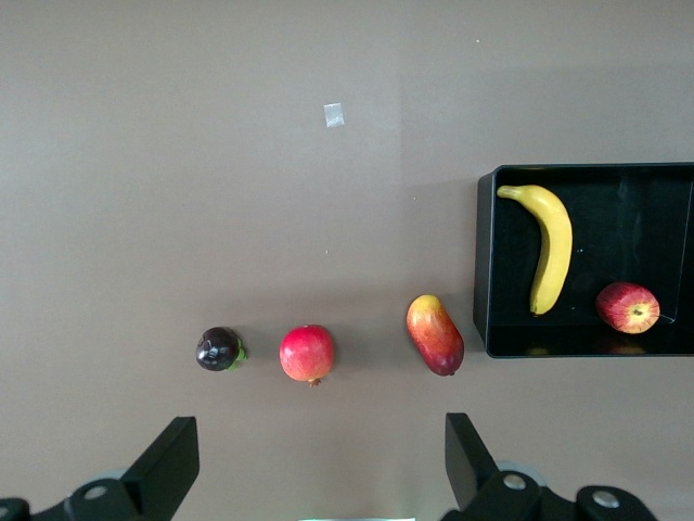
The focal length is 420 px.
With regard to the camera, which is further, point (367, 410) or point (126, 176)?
point (367, 410)

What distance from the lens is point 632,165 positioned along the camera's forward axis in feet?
1.57

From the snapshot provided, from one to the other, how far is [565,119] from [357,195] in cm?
30.6

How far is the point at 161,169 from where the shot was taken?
60.0 cm

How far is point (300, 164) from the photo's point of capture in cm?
59.5

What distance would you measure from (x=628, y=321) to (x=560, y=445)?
23.8 centimetres

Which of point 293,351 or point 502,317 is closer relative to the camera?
point 293,351

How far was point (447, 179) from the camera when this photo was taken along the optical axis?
1.952 feet

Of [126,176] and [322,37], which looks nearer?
[322,37]

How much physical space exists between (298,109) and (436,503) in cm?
65.2

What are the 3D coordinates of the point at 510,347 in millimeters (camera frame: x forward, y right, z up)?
(552, 211, -109)

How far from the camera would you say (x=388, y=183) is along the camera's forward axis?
0.60 m

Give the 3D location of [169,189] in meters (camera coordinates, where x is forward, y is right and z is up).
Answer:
(0.605, -0.261, 0.109)

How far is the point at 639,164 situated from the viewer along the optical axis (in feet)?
1.57

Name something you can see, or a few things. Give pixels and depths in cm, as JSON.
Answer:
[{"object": "box", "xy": [484, 261], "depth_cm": 55.2}, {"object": "apple", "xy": [627, 307], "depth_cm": 55.9}, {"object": "mango", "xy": [433, 335], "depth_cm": 58.4}, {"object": "banana", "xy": [553, 251], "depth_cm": 57.3}]

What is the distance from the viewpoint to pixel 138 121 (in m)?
0.59

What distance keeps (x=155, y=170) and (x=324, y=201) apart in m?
0.25

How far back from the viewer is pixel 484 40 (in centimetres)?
56.0
